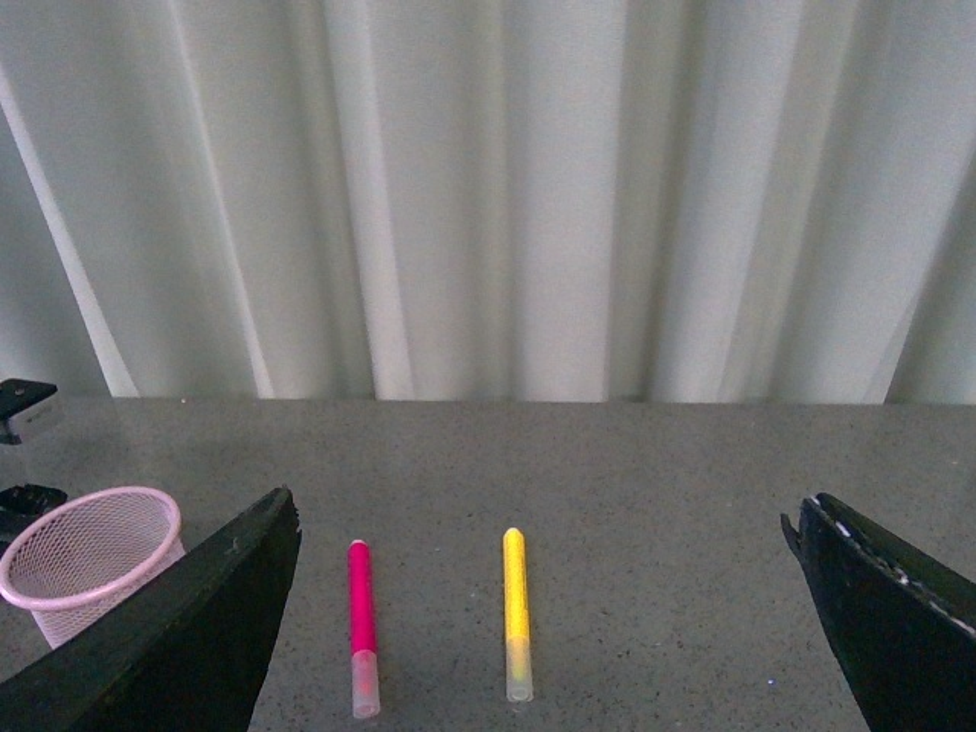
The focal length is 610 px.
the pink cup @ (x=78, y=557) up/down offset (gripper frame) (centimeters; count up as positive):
-21
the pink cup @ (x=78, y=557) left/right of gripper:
left
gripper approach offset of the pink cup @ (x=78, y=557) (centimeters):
18
